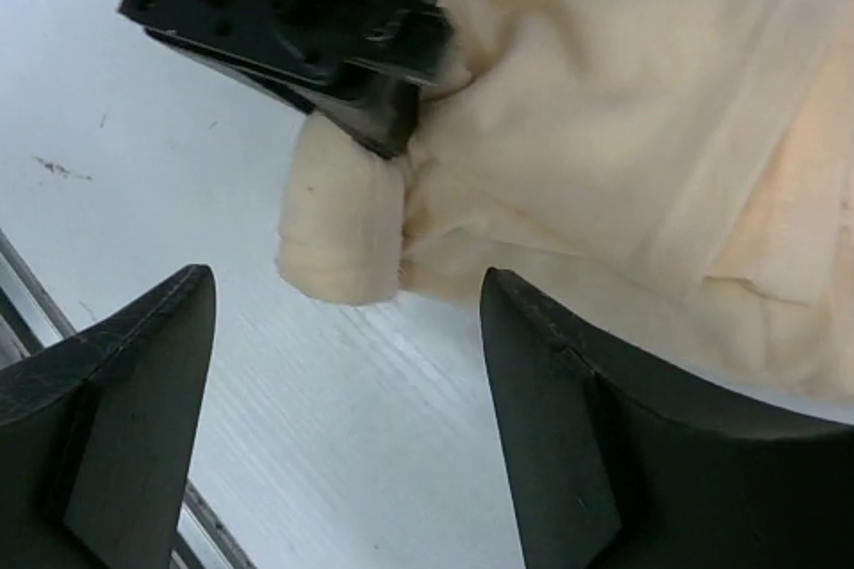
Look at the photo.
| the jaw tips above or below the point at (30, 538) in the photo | Above |
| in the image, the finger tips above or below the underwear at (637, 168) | Below |
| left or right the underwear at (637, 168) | Right |
